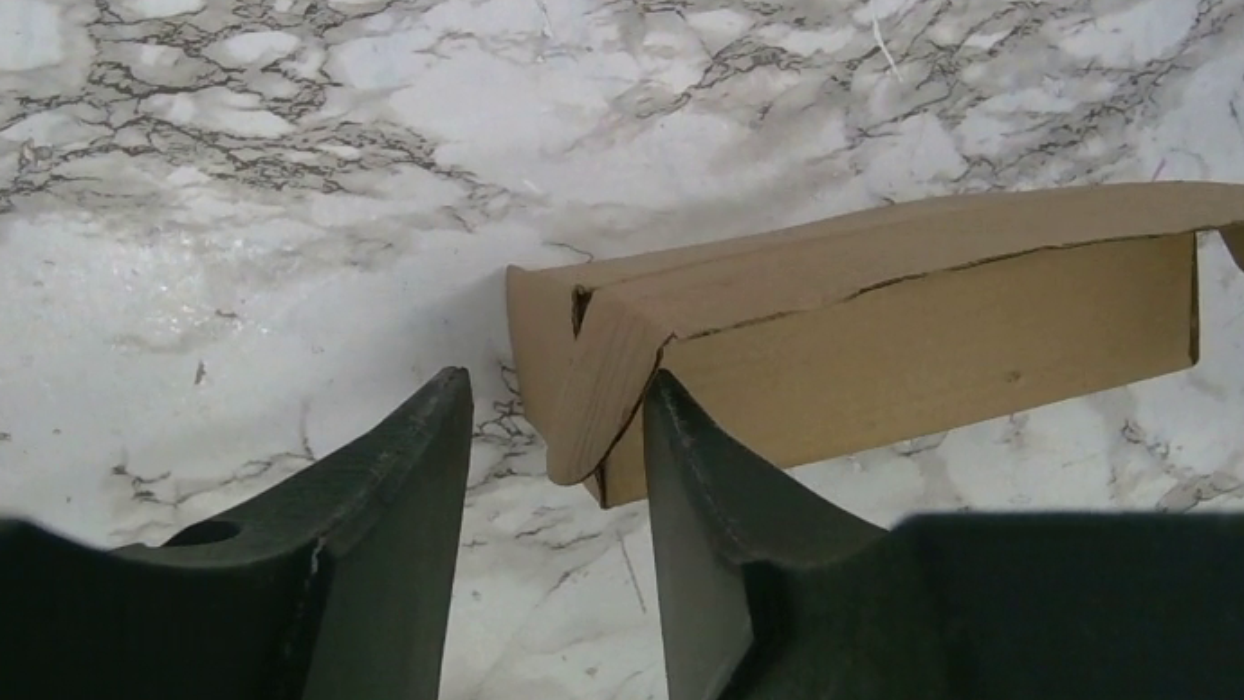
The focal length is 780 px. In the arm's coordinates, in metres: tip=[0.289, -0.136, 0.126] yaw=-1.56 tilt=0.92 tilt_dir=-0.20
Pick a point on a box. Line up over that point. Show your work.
Box: at (859, 331)
Spot straight below the gripper: (478, 349)
Offset right in the image: about 0.078 m
Offset up in the image: about 0.008 m
Image right, in the arm's axes = (cos(yaw), sin(yaw)) = (cos(-1.56), sin(-1.56)) = (0.011, -1.000)
Image up, in the arm's axes = (-sin(yaw), cos(yaw)) = (1.000, 0.011)
Move = offset right * image right + offset up * image up = 0.078 * (0.011, -1.000) + 0.008 * (1.000, 0.011) = (0.009, -0.078) m
Goal = tip + move = (0.289, -0.136) + (0.009, -0.078) = (0.298, -0.214) m
Distance to move = sqrt(0.009^2 + (-0.078)^2) = 0.079 m
Lined up already (within 0.02 m)? 0.079 >= 0.02, so no
